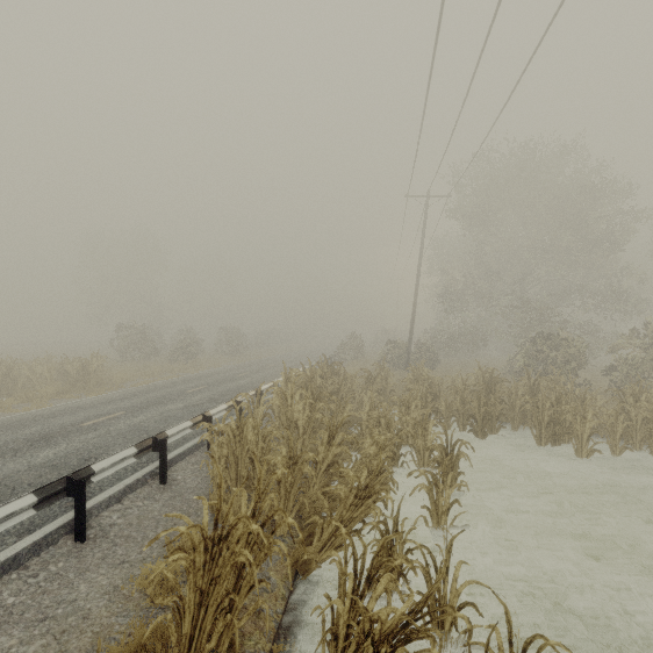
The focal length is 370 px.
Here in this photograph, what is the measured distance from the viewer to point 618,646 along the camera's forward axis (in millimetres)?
4587

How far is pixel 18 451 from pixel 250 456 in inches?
233

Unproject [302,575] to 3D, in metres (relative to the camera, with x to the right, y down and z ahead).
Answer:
(-0.32, 3.31, 4.84)

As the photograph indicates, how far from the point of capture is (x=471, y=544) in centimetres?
670

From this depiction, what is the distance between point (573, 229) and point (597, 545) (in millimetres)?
22269

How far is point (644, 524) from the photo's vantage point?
24.3ft

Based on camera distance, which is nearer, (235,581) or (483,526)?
(235,581)

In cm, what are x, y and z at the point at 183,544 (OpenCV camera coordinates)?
(-186, 283, 466)

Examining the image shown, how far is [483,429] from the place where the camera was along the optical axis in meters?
11.1

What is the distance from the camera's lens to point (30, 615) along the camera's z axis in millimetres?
3716

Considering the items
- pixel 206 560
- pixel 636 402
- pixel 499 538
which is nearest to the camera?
pixel 206 560

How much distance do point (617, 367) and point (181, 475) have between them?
18.4 metres

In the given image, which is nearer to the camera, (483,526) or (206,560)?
(206,560)

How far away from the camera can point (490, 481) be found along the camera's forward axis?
9250 mm

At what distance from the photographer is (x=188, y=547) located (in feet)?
14.9

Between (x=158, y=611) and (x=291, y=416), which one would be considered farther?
(x=291, y=416)

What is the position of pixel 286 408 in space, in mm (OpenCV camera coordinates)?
(-937, 1900, 8473)

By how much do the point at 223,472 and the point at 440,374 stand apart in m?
19.3

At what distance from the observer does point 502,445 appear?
11.5 metres

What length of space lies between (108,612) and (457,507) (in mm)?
6784

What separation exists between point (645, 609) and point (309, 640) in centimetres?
474

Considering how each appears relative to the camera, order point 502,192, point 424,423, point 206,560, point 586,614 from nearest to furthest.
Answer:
1. point 206,560
2. point 586,614
3. point 424,423
4. point 502,192
